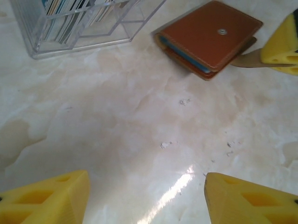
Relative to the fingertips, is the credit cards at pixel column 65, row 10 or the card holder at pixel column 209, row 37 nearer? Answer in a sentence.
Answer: Of the credit cards at pixel column 65, row 10 and the card holder at pixel column 209, row 37, the one with less distance to the fingertips is the credit cards.
